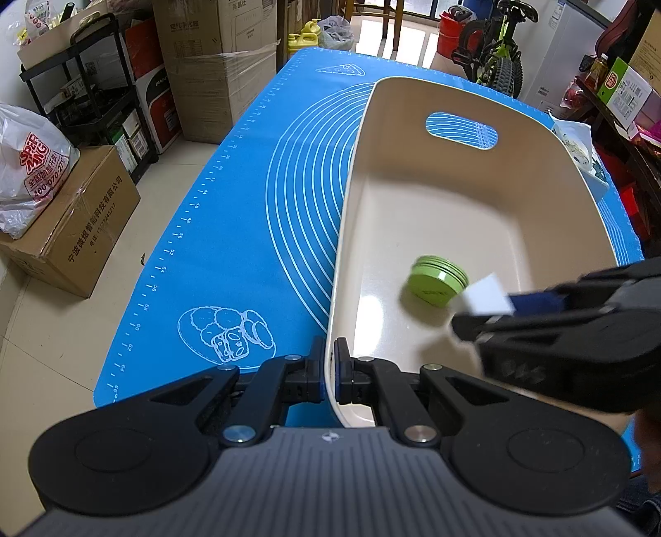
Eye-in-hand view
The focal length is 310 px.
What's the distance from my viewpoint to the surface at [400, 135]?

29.0 cm

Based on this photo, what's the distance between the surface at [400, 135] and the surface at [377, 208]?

8.1 cm

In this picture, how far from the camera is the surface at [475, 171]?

30.7 cm

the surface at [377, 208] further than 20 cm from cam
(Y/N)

Y

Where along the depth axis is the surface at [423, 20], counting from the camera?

218.2 cm

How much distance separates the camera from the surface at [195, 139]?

102.3 cm

